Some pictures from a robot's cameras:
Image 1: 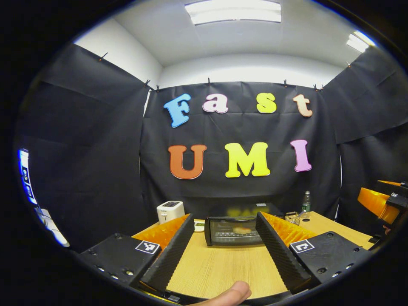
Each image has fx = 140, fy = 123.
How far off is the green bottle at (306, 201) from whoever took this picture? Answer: approximately 592 millimetres
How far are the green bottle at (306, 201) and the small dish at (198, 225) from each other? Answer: approximately 682 millimetres
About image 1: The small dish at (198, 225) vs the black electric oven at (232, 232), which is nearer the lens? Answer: the black electric oven
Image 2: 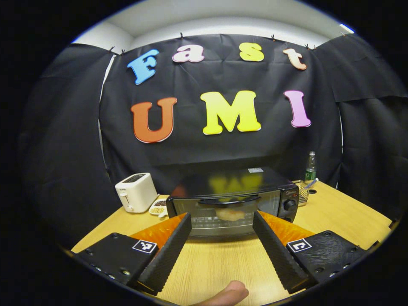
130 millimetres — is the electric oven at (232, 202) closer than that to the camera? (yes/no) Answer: no
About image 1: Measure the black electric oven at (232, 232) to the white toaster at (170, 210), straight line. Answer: approximately 356 millimetres
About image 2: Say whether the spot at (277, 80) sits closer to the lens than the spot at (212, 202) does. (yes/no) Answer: no
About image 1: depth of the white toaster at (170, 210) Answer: approximately 655 millimetres
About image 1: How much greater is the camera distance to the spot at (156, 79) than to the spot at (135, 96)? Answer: approximately 689 millimetres
